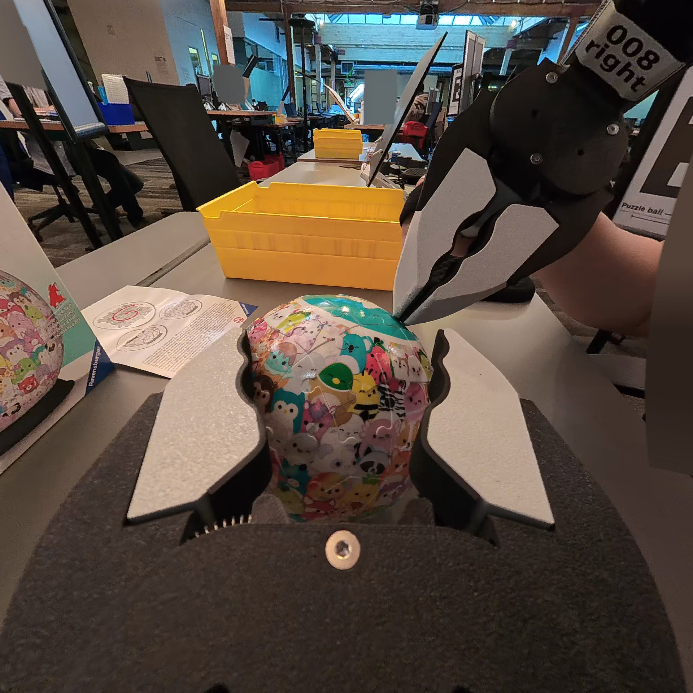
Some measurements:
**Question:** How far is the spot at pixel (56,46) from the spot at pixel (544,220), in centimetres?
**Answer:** 107.7 centimetres

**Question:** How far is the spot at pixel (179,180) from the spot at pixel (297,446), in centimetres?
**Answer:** 134.6 centimetres

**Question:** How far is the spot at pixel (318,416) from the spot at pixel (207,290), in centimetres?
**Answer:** 38.0 centimetres

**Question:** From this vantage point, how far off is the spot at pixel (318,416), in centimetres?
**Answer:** 11.3 centimetres

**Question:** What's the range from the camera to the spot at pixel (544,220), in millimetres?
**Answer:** 150 millimetres

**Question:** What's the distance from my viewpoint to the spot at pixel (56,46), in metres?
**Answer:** 0.645 metres

